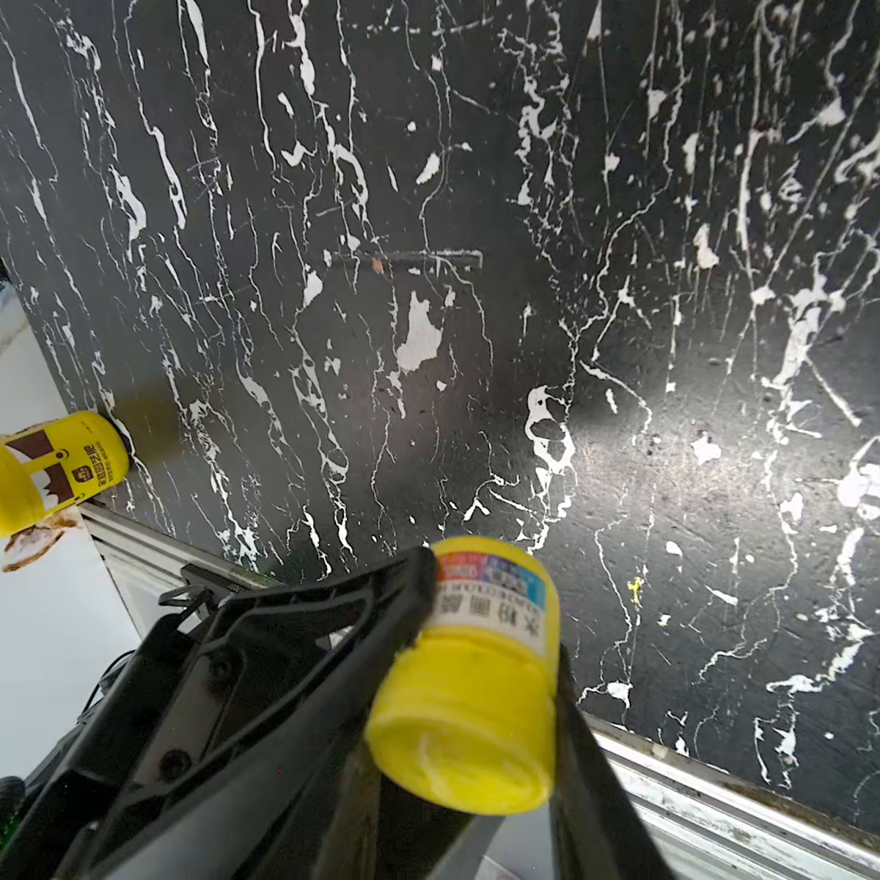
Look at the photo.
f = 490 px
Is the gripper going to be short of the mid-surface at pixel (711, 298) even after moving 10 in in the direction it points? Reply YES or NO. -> NO
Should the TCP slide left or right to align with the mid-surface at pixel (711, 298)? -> Right!
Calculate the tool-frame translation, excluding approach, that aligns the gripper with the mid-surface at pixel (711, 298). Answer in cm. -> The alignment correction needed for the mid-surface at pixel (711, 298) in the end effector's frame is 9.0 cm right and 5.2 cm up.
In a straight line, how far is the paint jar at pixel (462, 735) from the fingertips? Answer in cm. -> The fingertips are 2.3 cm from the paint jar at pixel (462, 735).
